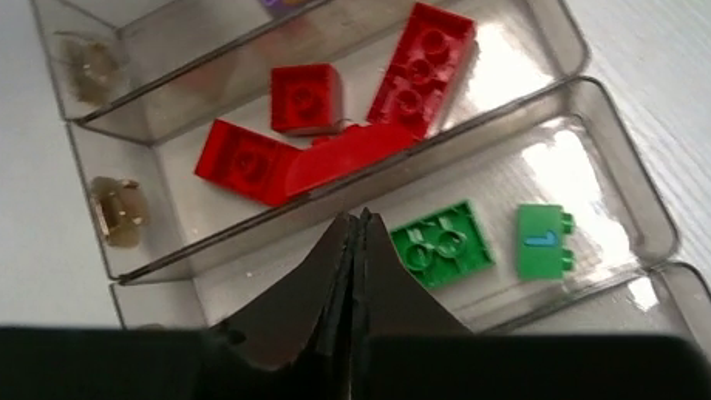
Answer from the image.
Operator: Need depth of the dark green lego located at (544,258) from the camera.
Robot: 10.1 inches
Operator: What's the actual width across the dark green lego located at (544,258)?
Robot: 0.7 inches
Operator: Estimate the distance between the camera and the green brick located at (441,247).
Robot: 11.1 inches
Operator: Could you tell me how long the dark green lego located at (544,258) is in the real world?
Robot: 1.2 inches
